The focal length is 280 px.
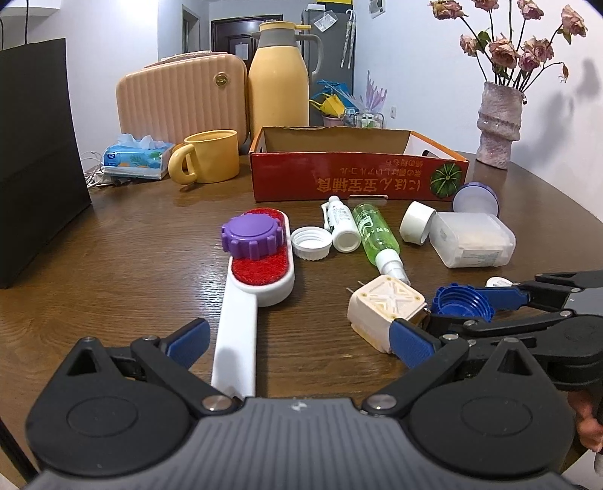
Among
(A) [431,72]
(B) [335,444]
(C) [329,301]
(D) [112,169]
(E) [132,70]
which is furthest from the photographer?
(E) [132,70]

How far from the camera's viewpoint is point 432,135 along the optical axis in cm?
134.6

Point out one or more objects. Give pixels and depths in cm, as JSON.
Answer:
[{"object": "purple cap", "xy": [253, 235], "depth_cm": 22.4}, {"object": "red lint brush", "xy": [260, 260], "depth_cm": 22.7}, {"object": "green spray bottle", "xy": [376, 233], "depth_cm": 26.4}, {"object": "cream plug adapter", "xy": [384, 310], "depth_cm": 17.5}, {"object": "yellow mug", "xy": [209, 156], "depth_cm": 43.0}, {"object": "purple-rimmed lid", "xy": [476, 198], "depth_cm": 30.1}]

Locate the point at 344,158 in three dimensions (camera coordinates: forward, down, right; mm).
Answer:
(353, -122, 58)

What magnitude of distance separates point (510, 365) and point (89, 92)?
136.78 inches

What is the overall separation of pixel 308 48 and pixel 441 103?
2001 mm

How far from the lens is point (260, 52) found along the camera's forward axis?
0.499 metres

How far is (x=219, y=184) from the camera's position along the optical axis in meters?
0.451

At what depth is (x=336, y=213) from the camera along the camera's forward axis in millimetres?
301

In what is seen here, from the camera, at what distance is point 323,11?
2203mm

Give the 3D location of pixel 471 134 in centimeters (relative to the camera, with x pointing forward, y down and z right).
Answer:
(101.1, -52.4, 76.2)

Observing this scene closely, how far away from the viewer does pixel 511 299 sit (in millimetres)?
173

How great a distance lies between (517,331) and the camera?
114 mm

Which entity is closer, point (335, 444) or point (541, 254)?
point (335, 444)

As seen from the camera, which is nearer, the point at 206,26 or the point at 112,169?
the point at 112,169

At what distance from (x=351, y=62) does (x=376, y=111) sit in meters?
1.000

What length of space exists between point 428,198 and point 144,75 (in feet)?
2.035

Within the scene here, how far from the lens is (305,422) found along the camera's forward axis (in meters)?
0.053
